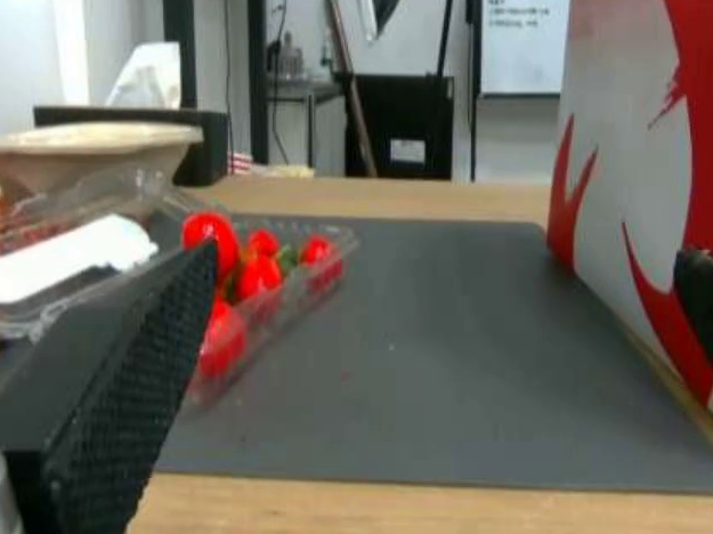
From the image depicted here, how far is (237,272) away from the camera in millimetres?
370

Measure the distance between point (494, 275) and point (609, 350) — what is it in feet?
0.43

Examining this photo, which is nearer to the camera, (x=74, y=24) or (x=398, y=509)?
(x=398, y=509)

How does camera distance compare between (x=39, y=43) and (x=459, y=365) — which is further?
(x=39, y=43)

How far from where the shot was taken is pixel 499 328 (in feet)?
1.18

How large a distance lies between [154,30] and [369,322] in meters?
0.85

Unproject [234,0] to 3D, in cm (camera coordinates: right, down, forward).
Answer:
(-28.8, -47.8, 132.2)

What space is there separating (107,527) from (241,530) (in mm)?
134

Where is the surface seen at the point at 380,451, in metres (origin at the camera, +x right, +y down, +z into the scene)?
(0.011, 0.061, 0.248)

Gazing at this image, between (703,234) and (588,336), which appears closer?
(703,234)

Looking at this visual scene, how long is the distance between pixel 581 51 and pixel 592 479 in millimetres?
255

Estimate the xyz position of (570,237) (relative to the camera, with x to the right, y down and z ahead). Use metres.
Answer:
(0.173, -0.017, 0.433)

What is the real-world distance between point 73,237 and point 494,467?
318mm

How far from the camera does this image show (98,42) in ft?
2.92

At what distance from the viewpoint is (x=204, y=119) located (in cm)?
76.4

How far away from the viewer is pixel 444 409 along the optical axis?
277mm

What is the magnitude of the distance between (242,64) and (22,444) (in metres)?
1.41

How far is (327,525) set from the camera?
0.21m

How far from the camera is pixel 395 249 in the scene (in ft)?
1.67

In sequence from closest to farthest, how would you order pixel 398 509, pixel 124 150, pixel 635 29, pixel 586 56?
pixel 398 509, pixel 635 29, pixel 586 56, pixel 124 150

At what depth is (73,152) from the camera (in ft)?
1.66

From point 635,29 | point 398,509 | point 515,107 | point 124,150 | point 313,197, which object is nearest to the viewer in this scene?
point 398,509

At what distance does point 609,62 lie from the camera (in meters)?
0.34
